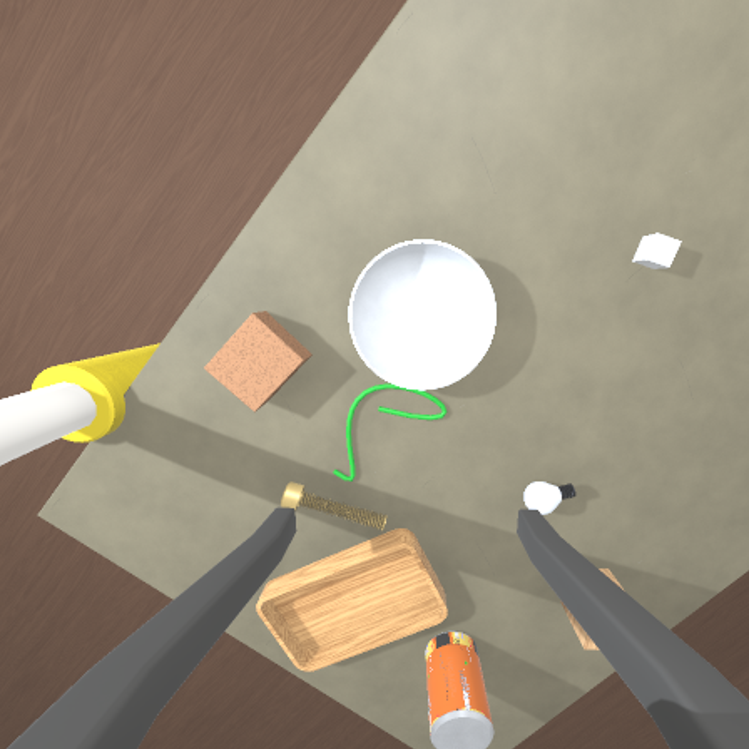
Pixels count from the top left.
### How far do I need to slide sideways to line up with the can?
right 0.058 m

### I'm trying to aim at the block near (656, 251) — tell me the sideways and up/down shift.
right 0.247 m / up 0.137 m

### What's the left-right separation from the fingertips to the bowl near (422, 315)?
right 0.016 m

